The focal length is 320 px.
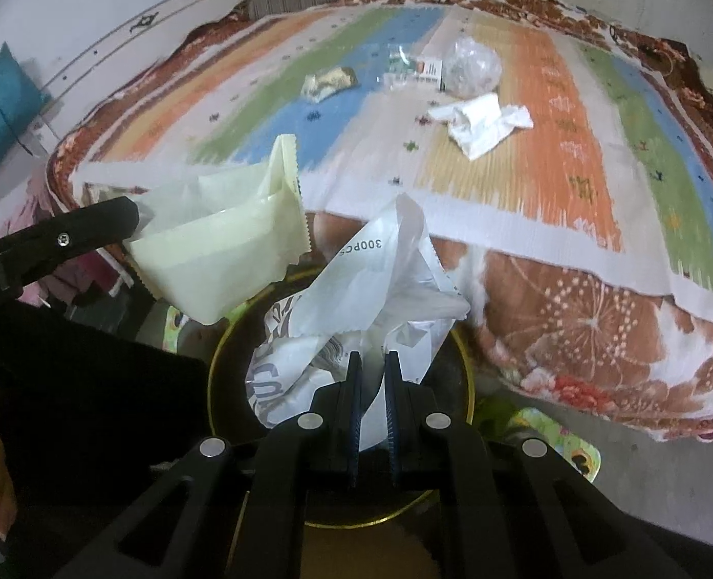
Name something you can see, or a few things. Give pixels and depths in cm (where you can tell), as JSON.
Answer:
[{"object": "pale yellow wrapper", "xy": [221, 248], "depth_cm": 13.3}, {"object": "gold-rimmed bin", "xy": [463, 371], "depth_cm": 25.0}, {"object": "crumpled white printed bag", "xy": [370, 288]}]

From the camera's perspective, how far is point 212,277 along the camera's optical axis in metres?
0.14

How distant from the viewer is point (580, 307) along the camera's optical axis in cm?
22.7

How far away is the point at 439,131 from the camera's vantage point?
314 millimetres

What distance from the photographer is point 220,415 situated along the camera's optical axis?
10.72 inches

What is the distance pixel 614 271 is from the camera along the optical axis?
0.21m

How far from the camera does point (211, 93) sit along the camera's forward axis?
0.47m

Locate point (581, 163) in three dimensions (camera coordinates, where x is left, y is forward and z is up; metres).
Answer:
(-0.262, 0.277, 0.148)

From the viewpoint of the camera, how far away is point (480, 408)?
59.8 centimetres

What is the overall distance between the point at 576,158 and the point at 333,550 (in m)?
0.48

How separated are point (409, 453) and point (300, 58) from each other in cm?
67.1

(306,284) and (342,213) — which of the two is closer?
(342,213)

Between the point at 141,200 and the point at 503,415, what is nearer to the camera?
the point at 141,200

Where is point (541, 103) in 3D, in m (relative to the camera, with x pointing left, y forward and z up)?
(-0.269, 0.342, 0.275)

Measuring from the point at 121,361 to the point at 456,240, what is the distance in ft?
1.13

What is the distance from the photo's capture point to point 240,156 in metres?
0.34

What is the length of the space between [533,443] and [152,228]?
0.17m

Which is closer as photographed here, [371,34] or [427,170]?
[427,170]
